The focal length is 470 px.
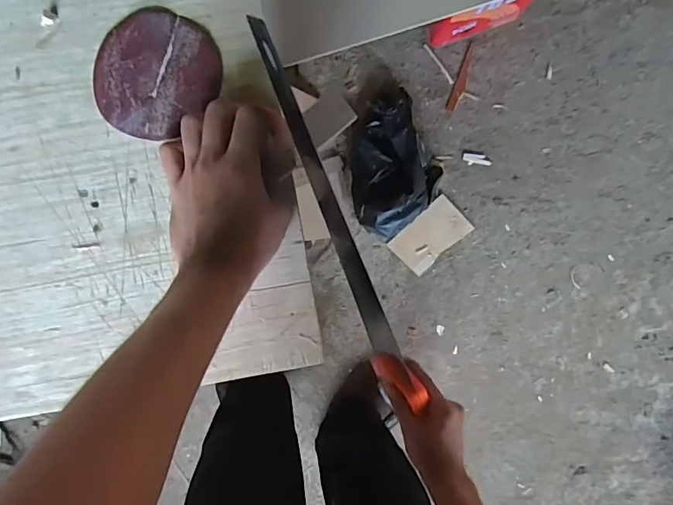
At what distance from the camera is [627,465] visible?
3.728 feet

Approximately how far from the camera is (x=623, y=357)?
1124mm

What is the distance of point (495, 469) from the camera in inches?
45.19

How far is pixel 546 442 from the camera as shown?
1.149 m

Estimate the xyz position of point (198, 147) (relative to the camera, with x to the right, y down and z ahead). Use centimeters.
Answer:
(-9.8, -7.5, 34.0)

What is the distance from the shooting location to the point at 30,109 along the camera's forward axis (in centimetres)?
37.0

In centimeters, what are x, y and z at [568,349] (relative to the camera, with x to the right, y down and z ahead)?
(55.8, 23.3, 112.7)

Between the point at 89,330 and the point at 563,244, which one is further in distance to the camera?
the point at 563,244

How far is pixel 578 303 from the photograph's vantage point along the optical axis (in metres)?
1.120

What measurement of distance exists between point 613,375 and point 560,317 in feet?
0.621

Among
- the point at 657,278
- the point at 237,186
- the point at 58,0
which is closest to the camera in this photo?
the point at 237,186

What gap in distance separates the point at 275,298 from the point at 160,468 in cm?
15.8

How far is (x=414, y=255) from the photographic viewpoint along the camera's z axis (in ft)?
3.724

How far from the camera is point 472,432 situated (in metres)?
1.147

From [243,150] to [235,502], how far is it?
0.479 meters

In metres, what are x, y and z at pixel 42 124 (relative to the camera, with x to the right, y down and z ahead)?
(-0.228, -0.099, 0.371)

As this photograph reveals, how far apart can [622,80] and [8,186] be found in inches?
47.73

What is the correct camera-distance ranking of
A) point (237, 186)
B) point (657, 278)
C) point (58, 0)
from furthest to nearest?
point (657, 278)
point (58, 0)
point (237, 186)

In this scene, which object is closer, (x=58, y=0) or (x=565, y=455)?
(x=58, y=0)

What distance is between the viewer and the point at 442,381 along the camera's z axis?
1140 millimetres

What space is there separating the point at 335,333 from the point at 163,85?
867mm

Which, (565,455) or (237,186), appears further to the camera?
(565,455)

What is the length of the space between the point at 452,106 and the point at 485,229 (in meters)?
0.304
